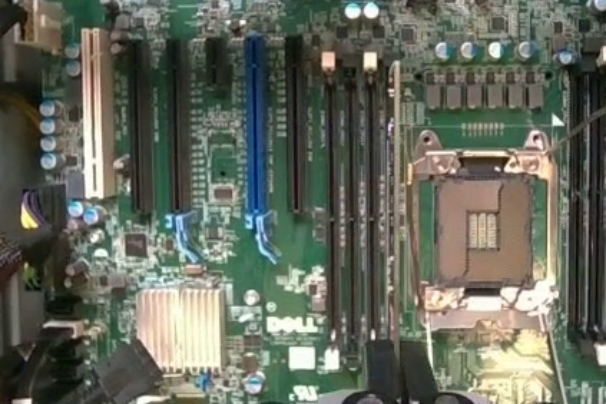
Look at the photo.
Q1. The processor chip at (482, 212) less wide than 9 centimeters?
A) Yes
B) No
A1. A)

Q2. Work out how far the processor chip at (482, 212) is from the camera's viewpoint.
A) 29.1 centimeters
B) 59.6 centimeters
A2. A)

